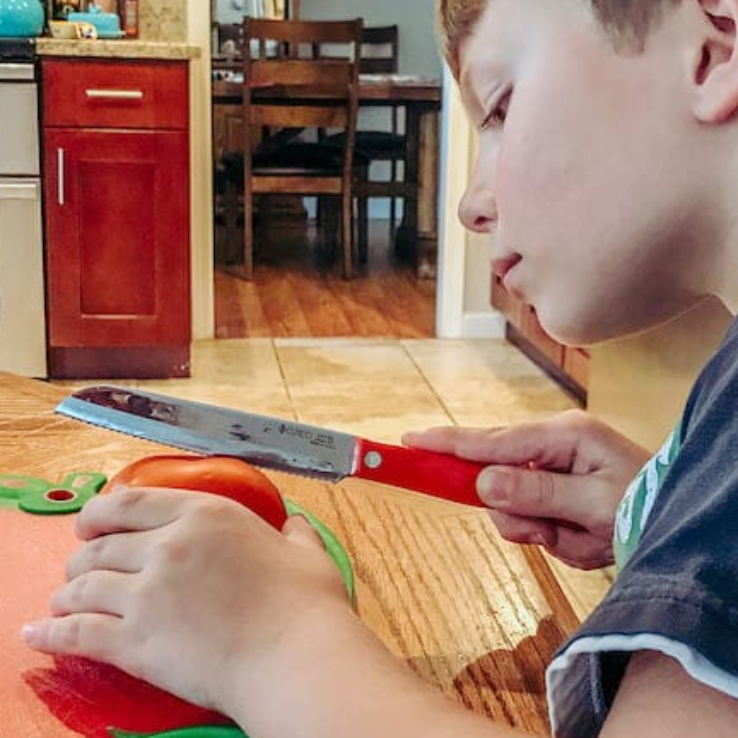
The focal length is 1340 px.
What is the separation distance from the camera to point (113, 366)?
4.01m

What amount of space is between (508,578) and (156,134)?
3.27 metres

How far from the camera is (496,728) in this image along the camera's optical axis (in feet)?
1.51

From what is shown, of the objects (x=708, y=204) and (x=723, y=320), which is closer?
(x=708, y=204)

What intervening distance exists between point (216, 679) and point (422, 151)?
6.12 meters

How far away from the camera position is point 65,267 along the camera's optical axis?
386cm

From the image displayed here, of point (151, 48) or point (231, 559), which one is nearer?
point (231, 559)

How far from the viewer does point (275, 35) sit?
5.53m

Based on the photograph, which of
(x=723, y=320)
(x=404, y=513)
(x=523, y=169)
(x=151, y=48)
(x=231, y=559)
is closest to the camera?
(x=231, y=559)

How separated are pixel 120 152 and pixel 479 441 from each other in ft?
10.4

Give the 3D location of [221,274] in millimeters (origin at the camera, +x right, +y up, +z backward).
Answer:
(-649, 415, -5942)

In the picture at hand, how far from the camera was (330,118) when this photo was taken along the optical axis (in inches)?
226

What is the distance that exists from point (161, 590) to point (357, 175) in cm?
592

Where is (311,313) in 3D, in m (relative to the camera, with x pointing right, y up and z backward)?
(-0.21, 0.20, -5.00)

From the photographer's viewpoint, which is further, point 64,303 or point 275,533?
point 64,303

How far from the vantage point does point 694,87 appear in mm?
612

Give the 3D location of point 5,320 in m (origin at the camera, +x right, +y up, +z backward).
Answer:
(-1.02, 0.13, -3.80)

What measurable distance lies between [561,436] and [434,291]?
4.81 meters

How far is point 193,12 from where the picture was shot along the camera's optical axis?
4.34 m

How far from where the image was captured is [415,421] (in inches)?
139

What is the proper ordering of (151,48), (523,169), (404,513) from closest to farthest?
(523,169) < (404,513) < (151,48)

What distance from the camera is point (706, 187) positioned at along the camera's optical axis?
2.04 feet
